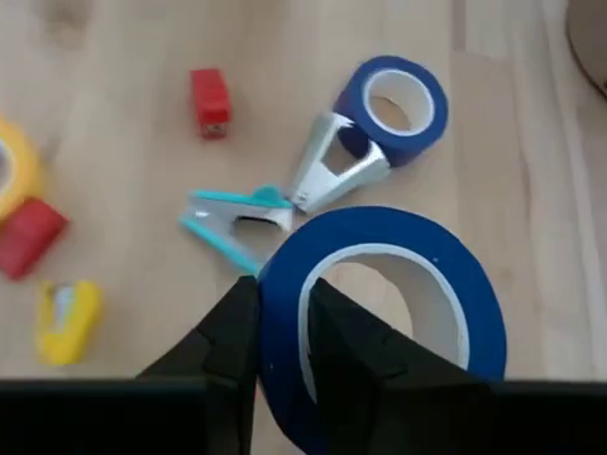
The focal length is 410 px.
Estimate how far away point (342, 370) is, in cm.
7.6
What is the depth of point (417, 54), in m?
0.275
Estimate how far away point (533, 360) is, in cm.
22.7
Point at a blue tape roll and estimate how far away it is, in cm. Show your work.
Location: (388, 76)
Edge pixels: (359, 68), (434, 142)
Size in the image = √((434 − 359)² + (142 − 68)²) = 105 px
True size ≈ 6.0 cm
Distance from the camera = focal length × true size / size in the image = 410 × 6.0 / 105 = 23.4 cm
